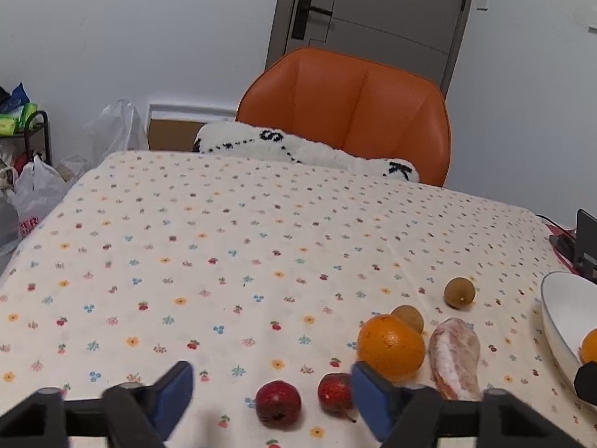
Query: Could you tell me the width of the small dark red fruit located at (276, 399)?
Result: About 2.3 centimeters
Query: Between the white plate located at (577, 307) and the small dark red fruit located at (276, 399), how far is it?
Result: About 35.3 centimeters
